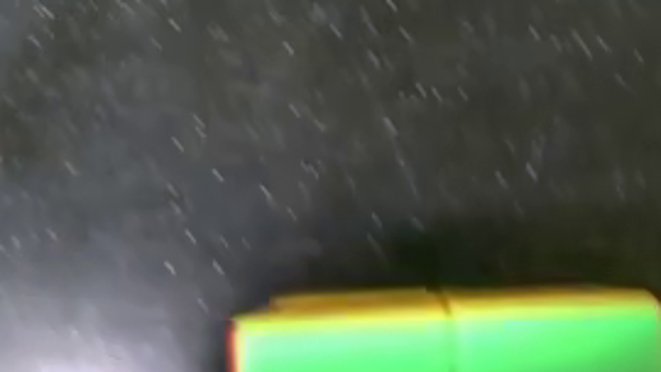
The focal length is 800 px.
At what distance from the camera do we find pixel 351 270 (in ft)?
0.47

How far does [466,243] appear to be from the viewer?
14.0 centimetres

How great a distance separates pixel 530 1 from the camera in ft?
0.46

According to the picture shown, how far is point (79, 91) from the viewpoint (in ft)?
0.47

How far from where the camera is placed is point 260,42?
14.2 cm

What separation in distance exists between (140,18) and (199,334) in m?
0.06

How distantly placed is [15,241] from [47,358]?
21 millimetres

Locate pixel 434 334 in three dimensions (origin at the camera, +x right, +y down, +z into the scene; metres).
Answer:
(0.013, 0.018, 0.096)

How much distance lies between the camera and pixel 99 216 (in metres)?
0.14

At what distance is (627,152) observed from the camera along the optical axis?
0.14 m

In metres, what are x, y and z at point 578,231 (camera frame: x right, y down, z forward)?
(0.044, 0.008, 0.138)

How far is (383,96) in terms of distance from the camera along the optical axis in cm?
14.0

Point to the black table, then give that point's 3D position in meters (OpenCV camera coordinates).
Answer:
(378,18), at (0.009, -0.029, 0.141)

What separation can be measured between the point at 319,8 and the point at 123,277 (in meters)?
0.06

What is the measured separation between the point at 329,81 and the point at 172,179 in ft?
0.10
